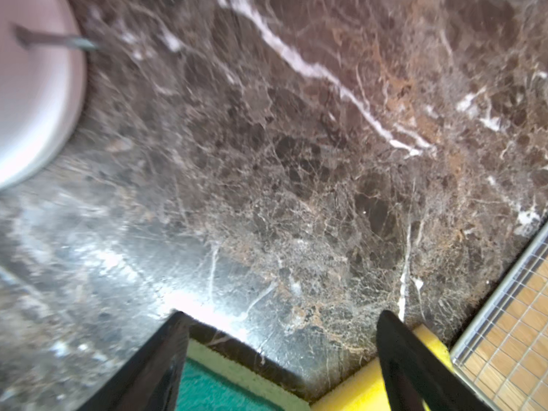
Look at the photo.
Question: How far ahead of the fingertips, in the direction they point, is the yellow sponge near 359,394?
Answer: Around 2.9 cm

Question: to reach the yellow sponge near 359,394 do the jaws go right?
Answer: Yes

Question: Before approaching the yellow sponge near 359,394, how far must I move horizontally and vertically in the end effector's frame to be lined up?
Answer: Right: 5.6 cm, down: 11.0 cm

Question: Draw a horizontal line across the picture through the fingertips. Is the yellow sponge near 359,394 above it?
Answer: No

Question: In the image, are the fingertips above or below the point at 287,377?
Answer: Above

